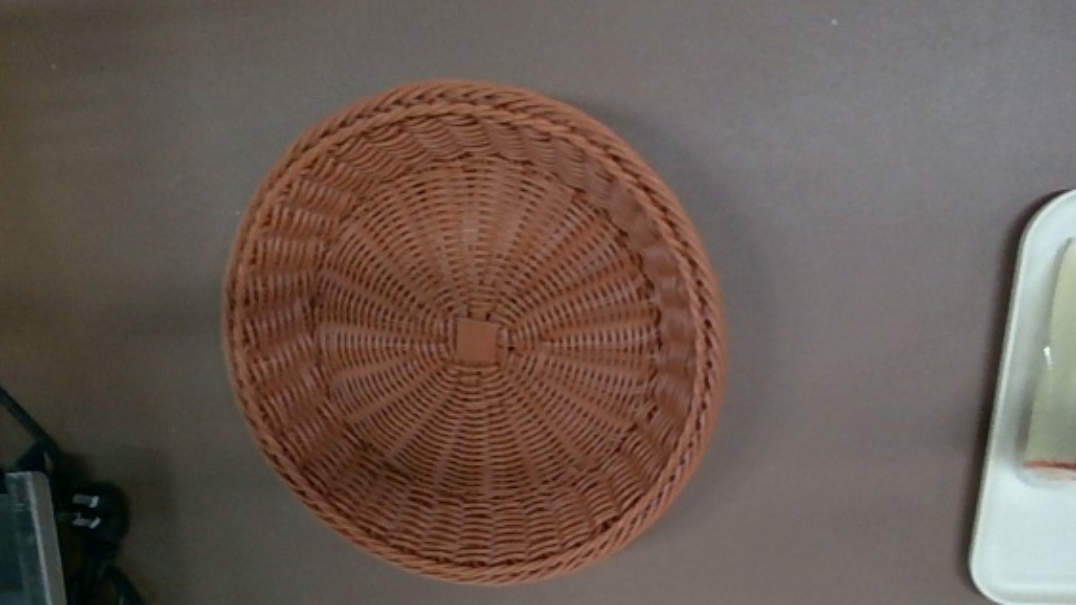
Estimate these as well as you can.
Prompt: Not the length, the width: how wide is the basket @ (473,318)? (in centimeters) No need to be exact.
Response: 29

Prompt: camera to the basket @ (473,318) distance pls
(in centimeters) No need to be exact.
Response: 46

